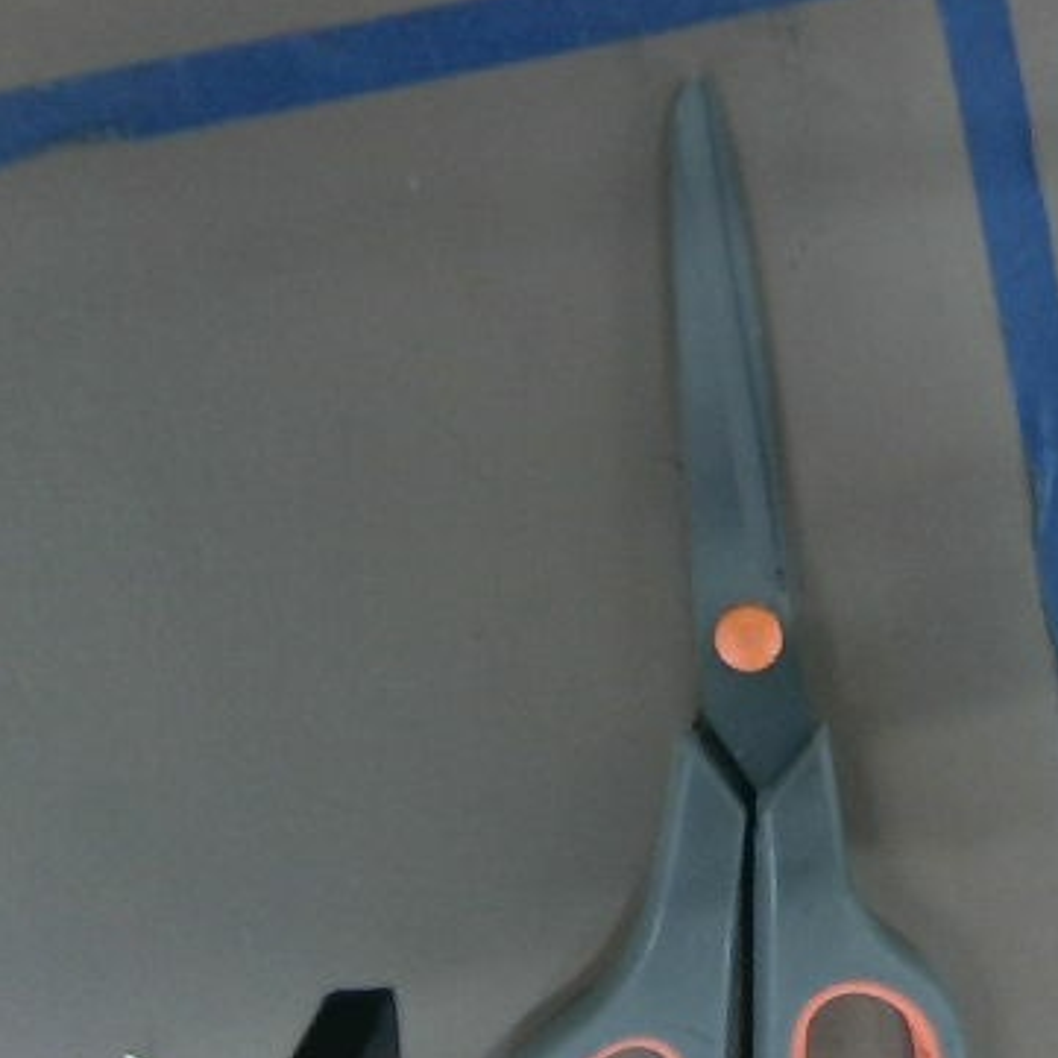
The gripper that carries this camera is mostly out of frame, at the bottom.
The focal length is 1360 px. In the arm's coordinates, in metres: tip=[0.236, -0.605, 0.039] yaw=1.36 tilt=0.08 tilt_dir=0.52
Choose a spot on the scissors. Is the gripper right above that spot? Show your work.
Scissors: pixel (754, 936)
Spot straight below the gripper: (766, 864)
Error right in the image ≈ -0.001 m
Error up in the image ≈ -0.014 m
Image right, in the arm's axes = (cos(yaw), sin(yaw)) = (cos(1.36), sin(1.36)) = (0.209, 0.978)
Image up, in the arm's axes = (-sin(yaw), cos(yaw)) = (-0.978, 0.209)
Move = error right · image right + error up · image up = -0.001 · (0.209, 0.978) + (-0.014) · (-0.978, 0.209) = (0.013, -0.004) m
New position = tip + move = (0.236, -0.605) + (0.013, -0.004) = (0.249, -0.609) m
Length of the move = √(0.013² + (-0.004)²) = 0.014 m
Lined up (within 0.02 m)? 0.014 < 0.02, so yes
